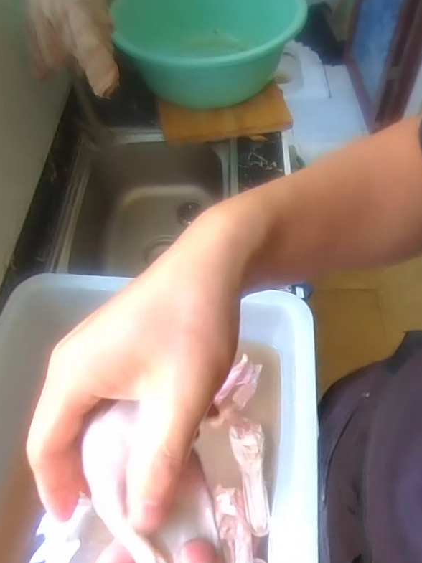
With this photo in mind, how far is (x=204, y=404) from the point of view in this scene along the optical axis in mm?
179

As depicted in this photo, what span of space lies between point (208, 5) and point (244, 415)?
1.060 meters

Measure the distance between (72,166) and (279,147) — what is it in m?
0.454

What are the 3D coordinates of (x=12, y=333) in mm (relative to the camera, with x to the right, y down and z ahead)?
(-262, 69, 570)

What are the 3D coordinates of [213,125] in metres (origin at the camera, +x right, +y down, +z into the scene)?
(0.006, -0.348, 0.935)

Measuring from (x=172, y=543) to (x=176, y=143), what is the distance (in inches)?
33.26

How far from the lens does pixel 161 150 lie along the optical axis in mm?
929

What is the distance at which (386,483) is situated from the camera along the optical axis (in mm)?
267

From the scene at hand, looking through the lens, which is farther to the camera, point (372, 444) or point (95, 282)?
point (95, 282)

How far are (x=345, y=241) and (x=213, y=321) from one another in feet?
0.385

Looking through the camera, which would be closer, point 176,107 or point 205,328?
point 205,328

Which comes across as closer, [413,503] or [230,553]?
[413,503]

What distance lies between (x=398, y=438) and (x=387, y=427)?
2.0 cm

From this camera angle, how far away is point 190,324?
0.593 ft

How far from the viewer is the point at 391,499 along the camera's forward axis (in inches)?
10.13

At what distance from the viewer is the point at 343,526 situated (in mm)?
331

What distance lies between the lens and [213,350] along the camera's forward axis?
0.182m

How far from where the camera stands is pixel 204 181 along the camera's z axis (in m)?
0.997

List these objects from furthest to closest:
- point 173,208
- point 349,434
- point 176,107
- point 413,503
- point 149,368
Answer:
point 173,208, point 176,107, point 349,434, point 413,503, point 149,368

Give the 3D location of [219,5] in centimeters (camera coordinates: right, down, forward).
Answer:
(2.4, -73.0, 110.0)

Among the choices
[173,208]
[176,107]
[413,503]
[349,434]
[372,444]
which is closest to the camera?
[413,503]

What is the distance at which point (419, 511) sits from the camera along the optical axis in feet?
0.783

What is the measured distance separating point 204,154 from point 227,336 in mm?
826
